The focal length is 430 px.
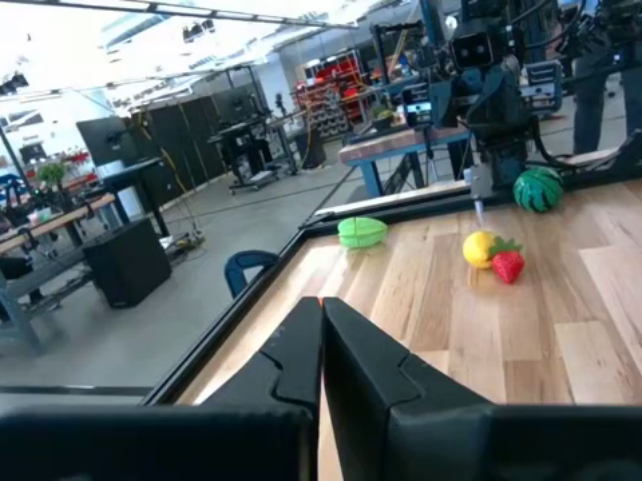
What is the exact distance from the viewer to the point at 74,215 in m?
3.24

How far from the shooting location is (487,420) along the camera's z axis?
0.126ft

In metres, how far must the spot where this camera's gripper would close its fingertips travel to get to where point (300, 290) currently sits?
0.51

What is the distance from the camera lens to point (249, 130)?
5332 millimetres

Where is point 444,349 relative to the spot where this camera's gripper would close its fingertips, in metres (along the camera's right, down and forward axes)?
(0.111, 0.080, 0.296)

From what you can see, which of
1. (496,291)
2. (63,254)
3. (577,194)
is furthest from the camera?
(63,254)

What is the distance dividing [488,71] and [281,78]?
16.307 feet

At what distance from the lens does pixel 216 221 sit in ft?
16.51

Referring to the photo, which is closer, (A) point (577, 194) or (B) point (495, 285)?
(B) point (495, 285)

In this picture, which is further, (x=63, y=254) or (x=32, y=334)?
(x=63, y=254)

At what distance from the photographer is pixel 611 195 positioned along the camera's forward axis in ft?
1.98

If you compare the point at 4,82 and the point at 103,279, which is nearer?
the point at 103,279

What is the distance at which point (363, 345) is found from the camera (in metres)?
0.08

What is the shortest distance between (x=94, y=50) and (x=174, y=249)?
2.62 meters

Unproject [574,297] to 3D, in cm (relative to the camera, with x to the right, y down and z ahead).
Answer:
(23.7, 5.4, 42.3)

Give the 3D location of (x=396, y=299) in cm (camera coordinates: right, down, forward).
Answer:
(8.7, 7.0, 51.5)

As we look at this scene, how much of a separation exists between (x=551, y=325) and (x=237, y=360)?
0.32m

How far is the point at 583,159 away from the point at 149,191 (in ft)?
14.05

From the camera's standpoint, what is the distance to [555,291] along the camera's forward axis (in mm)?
440

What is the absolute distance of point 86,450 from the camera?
0.03 meters

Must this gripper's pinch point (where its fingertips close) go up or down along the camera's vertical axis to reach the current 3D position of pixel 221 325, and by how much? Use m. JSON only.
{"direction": "down", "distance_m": 0.090}

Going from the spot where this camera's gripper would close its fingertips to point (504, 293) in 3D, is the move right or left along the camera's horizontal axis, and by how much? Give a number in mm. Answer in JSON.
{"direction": "right", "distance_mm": 187}

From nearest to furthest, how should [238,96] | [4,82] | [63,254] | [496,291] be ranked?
1. [496,291]
2. [63,254]
3. [4,82]
4. [238,96]

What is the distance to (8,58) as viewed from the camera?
4.36 meters

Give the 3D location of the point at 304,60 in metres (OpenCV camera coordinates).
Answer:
(-0.211, -2.138, 5.157)

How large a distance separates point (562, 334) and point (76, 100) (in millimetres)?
5513

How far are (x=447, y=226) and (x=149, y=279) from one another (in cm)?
328.3
